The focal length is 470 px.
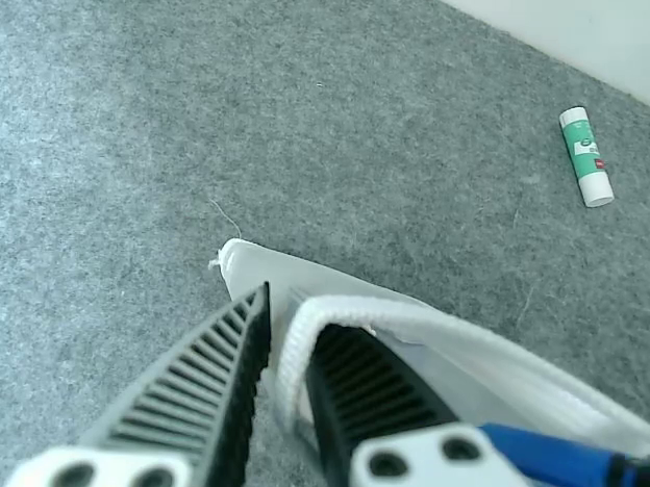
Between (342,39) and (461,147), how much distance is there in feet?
0.480

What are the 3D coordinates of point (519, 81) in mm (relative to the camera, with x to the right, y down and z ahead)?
(183, -152, 446)

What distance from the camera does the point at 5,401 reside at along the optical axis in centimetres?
27.6

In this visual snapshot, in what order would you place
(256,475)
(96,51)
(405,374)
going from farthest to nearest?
(96,51)
(256,475)
(405,374)

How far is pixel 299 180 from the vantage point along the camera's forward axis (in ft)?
1.194

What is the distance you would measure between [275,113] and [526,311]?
0.819ft

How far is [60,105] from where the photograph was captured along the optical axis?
357 mm

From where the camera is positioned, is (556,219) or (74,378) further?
(556,219)

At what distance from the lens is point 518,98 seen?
0.437 m

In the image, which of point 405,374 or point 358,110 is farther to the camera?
point 358,110

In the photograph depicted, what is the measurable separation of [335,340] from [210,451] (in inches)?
1.77

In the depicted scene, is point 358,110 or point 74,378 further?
point 358,110

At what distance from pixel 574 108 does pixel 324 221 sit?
253 mm

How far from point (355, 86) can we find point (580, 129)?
19.9 cm

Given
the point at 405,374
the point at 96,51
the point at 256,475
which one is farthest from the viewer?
the point at 96,51

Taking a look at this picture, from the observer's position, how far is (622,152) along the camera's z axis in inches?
17.16

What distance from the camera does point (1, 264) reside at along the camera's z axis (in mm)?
306

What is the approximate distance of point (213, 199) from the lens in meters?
0.346

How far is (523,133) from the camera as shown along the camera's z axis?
16.60 inches

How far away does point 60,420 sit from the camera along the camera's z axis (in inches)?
10.90

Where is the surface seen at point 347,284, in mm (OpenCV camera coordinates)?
(16, 29, 332)

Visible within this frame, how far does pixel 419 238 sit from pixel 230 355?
0.894ft

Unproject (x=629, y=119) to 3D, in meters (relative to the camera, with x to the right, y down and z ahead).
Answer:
(0.293, -0.120, 0.455)
